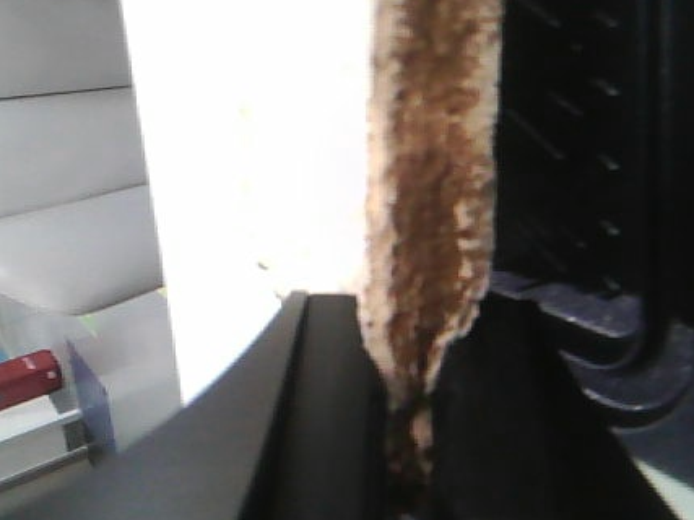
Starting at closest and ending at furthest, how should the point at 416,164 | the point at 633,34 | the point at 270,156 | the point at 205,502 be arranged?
the point at 205,502 → the point at 416,164 → the point at 633,34 → the point at 270,156

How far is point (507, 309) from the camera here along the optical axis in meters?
0.106

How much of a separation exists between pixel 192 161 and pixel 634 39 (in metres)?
0.388

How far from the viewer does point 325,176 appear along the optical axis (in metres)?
0.186

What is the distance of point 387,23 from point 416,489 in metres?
0.059

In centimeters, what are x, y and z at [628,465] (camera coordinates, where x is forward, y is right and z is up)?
(8.1, 2.8, -2.1)

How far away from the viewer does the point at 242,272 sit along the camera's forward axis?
0.459 m

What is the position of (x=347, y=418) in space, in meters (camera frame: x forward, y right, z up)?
(0.090, 0.000, -0.017)

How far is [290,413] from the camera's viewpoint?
0.295 ft

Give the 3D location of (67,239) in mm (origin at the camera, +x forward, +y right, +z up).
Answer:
(954, -319, 26)

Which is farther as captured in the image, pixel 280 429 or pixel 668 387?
pixel 668 387

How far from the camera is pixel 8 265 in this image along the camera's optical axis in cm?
93.5

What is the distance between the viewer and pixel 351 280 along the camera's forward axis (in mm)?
182

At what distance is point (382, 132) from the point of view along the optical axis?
0.090 metres

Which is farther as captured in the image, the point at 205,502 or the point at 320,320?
the point at 320,320

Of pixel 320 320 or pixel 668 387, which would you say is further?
pixel 668 387

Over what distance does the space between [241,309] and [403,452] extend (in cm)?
37.8

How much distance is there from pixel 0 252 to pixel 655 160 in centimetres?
92.1

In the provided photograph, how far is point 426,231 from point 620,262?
0.062 m

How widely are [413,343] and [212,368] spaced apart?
0.462 meters

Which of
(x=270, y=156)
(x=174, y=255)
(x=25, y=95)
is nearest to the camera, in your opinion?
(x=270, y=156)

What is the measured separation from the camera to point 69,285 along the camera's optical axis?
0.932 metres

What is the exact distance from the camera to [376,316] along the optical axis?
0.321 feet
